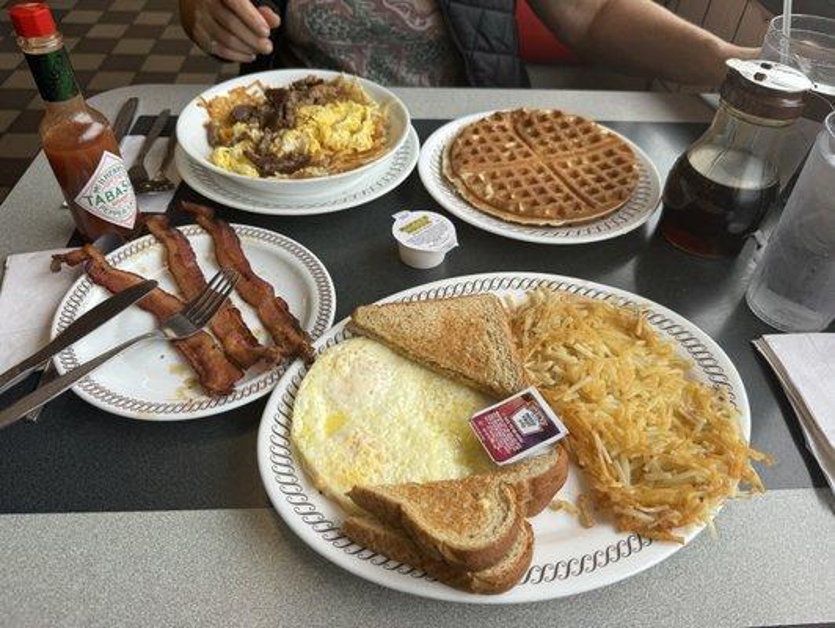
From the lens, the spot at pixel <401, 380> is about 0.569 meters away.
The depth of the scrambled egg at <382, 421> is 0.539 meters.
The spot at pixel <245, 518> and the round plate with waffle at <539, 176> differ in depth, and the closer of them is the spot at pixel <245, 518>.
Along the camera's viewing axis, the buttered toast slice at <438, 567> is 0.479 meters out.
